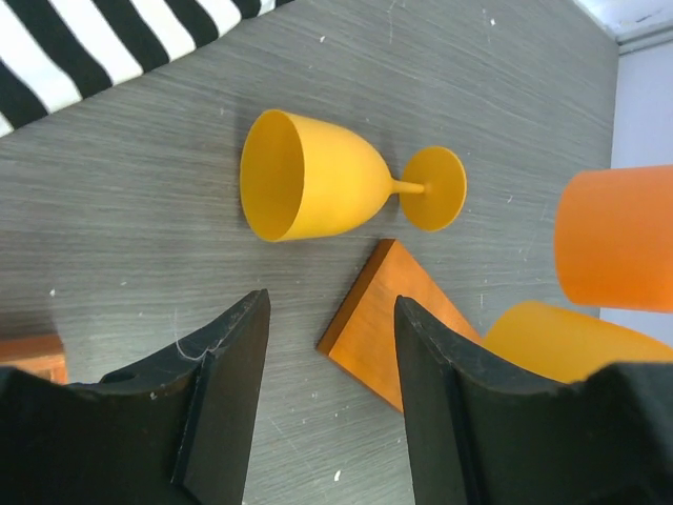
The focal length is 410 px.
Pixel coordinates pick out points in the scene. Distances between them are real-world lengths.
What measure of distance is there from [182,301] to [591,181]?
26.2 centimetres

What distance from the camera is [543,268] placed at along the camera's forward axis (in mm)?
584

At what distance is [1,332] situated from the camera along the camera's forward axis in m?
0.22

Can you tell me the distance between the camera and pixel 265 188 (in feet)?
0.92

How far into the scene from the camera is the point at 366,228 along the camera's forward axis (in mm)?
374

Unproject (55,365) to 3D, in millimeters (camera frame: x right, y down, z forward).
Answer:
(-133, 53, 192)

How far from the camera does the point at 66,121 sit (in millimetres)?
230

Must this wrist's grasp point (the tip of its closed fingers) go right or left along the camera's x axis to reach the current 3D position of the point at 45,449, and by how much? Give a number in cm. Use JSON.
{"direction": "left", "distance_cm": 2.6}

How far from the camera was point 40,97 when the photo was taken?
21.5 centimetres

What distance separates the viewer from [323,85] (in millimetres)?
337

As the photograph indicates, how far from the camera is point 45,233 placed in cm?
22.7

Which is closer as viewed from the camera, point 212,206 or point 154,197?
point 154,197

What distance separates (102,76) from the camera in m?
0.23

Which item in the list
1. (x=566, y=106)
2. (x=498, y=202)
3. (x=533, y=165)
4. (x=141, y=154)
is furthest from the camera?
(x=566, y=106)

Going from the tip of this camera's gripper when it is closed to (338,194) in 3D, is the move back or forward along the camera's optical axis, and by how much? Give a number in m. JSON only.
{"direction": "forward", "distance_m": 0.107}

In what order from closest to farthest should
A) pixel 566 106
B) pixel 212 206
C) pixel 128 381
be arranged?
pixel 128 381
pixel 212 206
pixel 566 106

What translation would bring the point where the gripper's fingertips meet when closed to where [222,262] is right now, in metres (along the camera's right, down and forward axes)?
(-0.079, -0.011, 0.142)

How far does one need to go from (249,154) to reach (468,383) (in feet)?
0.82

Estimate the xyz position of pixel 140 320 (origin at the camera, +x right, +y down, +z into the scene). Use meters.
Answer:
(-0.125, 0.042, 0.260)

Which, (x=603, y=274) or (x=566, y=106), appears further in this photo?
(x=566, y=106)

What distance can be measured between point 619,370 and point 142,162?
27.3 cm

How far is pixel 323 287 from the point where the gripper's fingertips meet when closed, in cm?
19.8

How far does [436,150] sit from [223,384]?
313 mm

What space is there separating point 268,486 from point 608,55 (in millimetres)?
818

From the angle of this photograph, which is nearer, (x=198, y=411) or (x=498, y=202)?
(x=198, y=411)

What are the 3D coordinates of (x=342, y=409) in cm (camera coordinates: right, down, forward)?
(0.5, 13.9, 36.7)

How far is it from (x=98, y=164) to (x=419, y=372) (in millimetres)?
228
